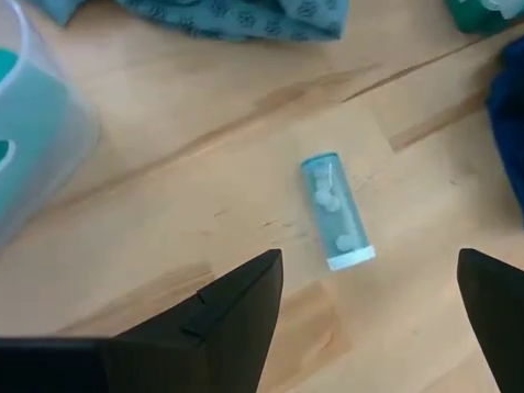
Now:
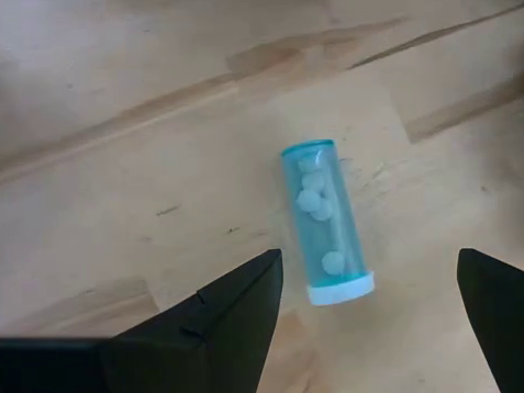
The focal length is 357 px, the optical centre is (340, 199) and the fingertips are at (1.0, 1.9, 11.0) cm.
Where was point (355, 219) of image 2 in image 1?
[358, 209]
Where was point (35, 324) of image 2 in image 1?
[133, 298]
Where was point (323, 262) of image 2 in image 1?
[337, 243]
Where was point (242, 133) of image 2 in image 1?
[270, 153]
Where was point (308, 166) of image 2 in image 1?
[320, 173]
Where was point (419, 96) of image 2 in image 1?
[396, 117]
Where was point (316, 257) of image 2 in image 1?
[331, 239]
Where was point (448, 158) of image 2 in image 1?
[423, 161]
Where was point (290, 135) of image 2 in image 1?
[306, 151]
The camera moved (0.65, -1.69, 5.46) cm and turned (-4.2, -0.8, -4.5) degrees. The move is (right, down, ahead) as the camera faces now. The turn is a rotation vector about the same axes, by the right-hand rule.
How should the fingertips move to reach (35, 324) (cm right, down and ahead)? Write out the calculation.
Match in image 1: (133, 298)
Lens distortion: small
Without the rotation = (133, 298) rotated by (4.2, 0.8, 4.5) degrees = (137, 254)
Shift in x = 137 - 35 = 102 px
Pixels from centre = 137 - 340 = -203 px
Depth = (focal length * move right - pixels from centre * move ahead) / shift = (357 * 0.65 - (-203) * 5.46) / 102 = (232.05 - (-1108.38)) / 102 = 1340.43 / 102 = 13.1 cm
Right of the camera = (x - centre x) * depth / focal length = (35 - 340) * 13.1 / 357 = -11.2 cm
Down from the camera = (y - centre y) * depth / focal length = (324 - 199) * 13.1 / 357 = 4.6 cm
From the fingertips = (right, down, depth) - fingertips = (-11.2, 4.6, 13.1) - (1.0, 1.9, 11.0) = (-12.2, 2.7, 2.1) cm
Would the fingertips close on that exact spot? no
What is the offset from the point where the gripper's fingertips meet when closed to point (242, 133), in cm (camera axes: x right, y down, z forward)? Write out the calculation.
Match in image 1: (270, 153)
Lens distortion: small
Without the rotation = (270, 153) rotated by (4.2, 0.8, 4.5) degrees = (279, 121)
Shift in x = 279 - 242 = 37 px
Pixels from centre = 279 - 340 = -61 px
Depth = (focal length * move right - pixels from centre * move ahead) / shift = (357 * 0.65 - (-61) * 5.46) / 37 = (232.05 - (-333.06)) / 37 = 565.11 / 37 = 15.3 cm
Right of the camera = (x - centre x) * depth / focal length = (242 - 340) * 15.3 / 357 = -4.2 cm
Down from the camera = (y - centre y) * depth / focal length = (133 - 199) * 15.3 / 357 = -2.8 cm
From the fingertips = (right, down, depth) - fingertips = (-4.2, -2.8, 15.3) - (1.0, 1.9, 11.0) = (-5.2, -4.7, 4.3) cm
Would the fingertips close on that exact spot? no
